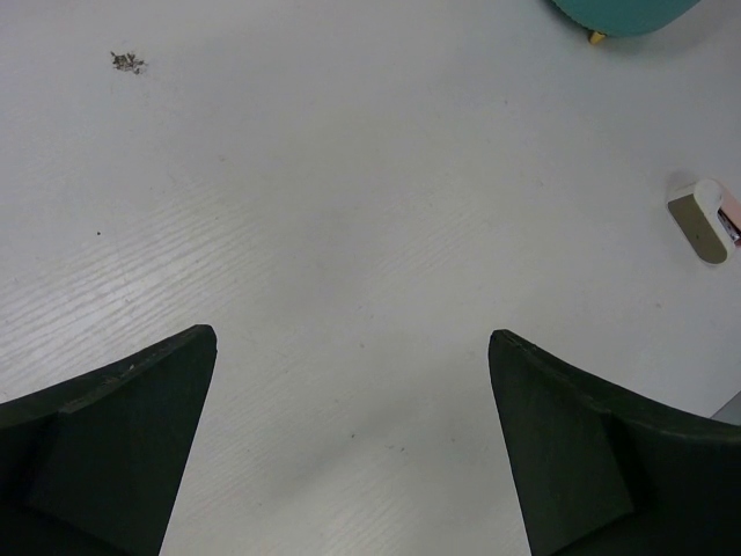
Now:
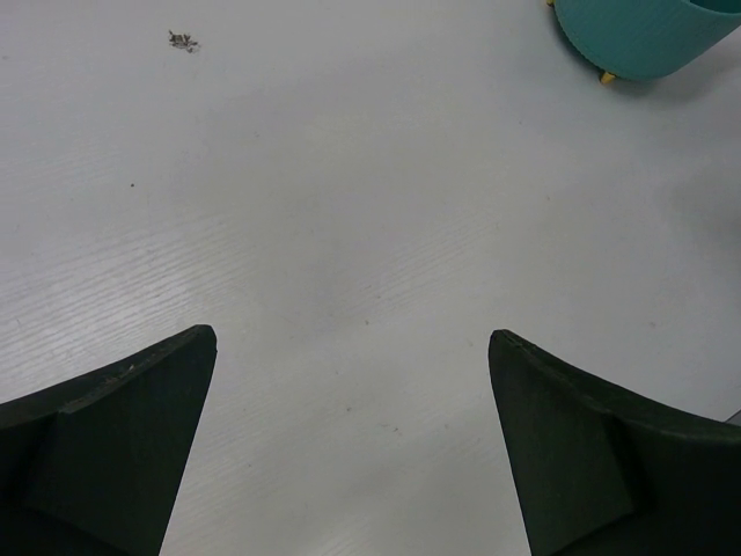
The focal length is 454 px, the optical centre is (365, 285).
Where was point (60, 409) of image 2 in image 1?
on the gripper
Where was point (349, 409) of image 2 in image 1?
[353, 434]
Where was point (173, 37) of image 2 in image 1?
[116, 59]
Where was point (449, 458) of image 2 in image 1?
[458, 468]
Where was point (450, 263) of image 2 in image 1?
[443, 269]
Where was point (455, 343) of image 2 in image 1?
[455, 352]
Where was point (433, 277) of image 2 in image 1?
[426, 286]
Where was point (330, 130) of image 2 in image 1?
[301, 140]
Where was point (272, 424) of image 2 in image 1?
[278, 460]
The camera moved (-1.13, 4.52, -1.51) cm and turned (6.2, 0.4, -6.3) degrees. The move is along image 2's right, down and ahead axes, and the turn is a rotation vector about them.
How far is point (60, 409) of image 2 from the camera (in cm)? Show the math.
In image 1: it moves with the camera, so can't triangulate
Depth by eye: about 8.0 cm
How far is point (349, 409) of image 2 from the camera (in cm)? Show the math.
In image 1: (353, 434)
Lens distortion: small
Without the rotation = (353, 434) rotated by (-6.2, -0.4, 6.3) degrees = (329, 488)
Shift in y = 488 - 409 = 79 px
Pixels from centre = 488 - 285 = 203 px
Depth = (focal length * move down - pixels from centre * move ahead) / shift = (454 * 4.52 - 203 * (-1.51)) / 79 = (2052.08 - (-306.53)) / 79 = 2358.61 / 79 = 29.9 cm
